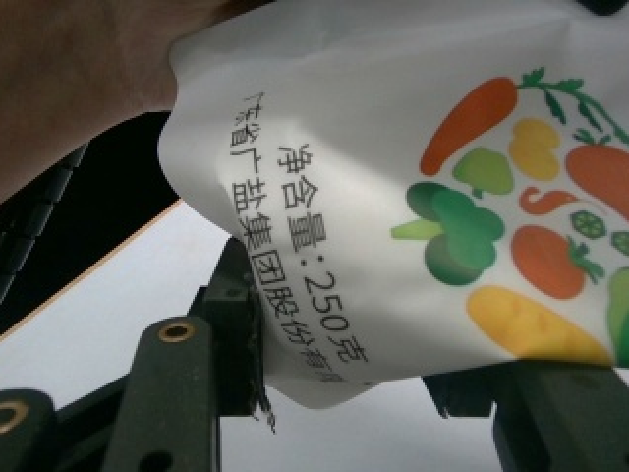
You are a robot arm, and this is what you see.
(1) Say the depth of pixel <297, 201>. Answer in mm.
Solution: approx. 76 mm
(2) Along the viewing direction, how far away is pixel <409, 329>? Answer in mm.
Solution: approx. 72 mm
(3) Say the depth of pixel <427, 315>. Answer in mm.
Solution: approx. 71 mm
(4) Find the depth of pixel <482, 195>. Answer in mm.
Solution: approx. 74 mm
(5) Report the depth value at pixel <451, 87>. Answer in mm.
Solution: approx. 77 mm
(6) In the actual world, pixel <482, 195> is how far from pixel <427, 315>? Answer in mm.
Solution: approx. 23 mm
